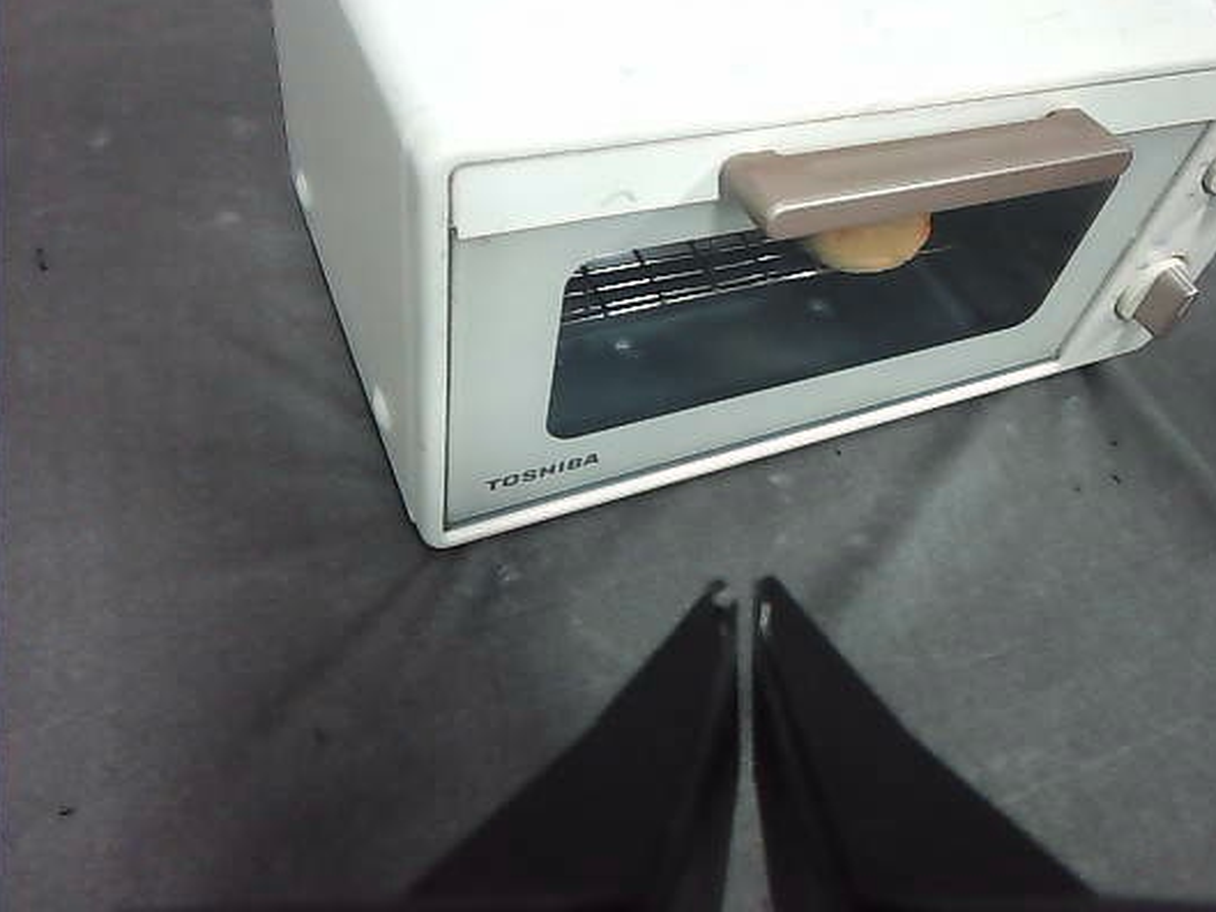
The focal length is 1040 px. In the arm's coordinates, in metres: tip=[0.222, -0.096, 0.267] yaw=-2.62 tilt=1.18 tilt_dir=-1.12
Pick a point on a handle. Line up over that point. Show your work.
Handle: at (809, 192)
Where the gripper would land: below the image
Offset right in the image ≈ 0.027 m
Offset up in the image ≈ 0.159 m
Image right, in the arm's axes = (cos(yaw), sin(yaw)) = (cos(-2.62), sin(-2.62)) = (-0.867, -0.498)
Image up, in the arm's axes = (-sin(yaw), cos(yaw)) = (0.498, -0.867)
Move = offset right × image right + offset up × image up = 0.027 × (-0.867, -0.498) + 0.159 × (0.498, -0.867) = (0.056, -0.151) m
Goal = tip + move = (0.222, -0.096) + (0.056, -0.151) = (0.278, -0.247) m
Distance to move = √(0.056² + (-0.151)²) = 0.161 m
Lined up to begin with (within 0.02 m)? 0.161 ≥ 0.02, so no
